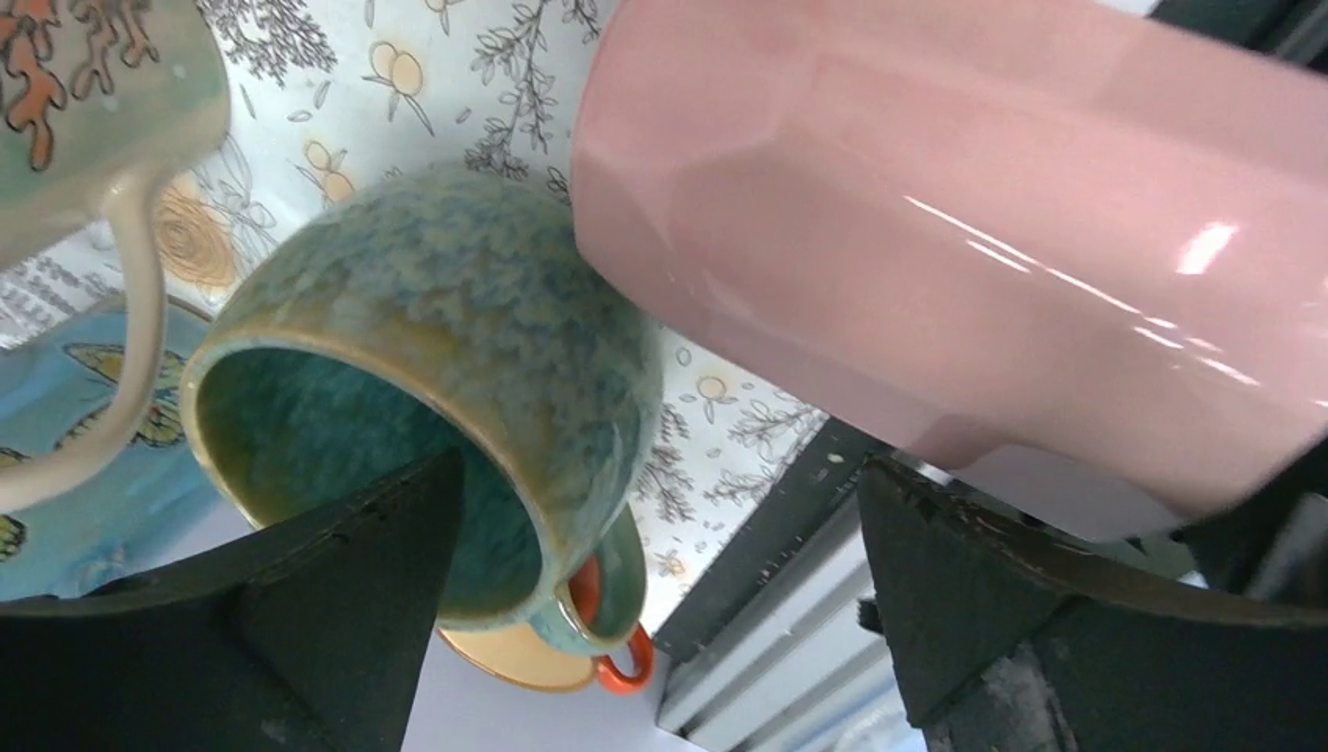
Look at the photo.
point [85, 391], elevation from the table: 2 inches
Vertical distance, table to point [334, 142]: 0 inches
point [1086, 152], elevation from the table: 3 inches
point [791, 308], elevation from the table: 3 inches
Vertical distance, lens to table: 7 inches
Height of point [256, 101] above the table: 0 inches
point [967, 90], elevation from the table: 3 inches
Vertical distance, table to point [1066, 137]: 3 inches
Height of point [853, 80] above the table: 3 inches
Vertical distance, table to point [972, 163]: 3 inches
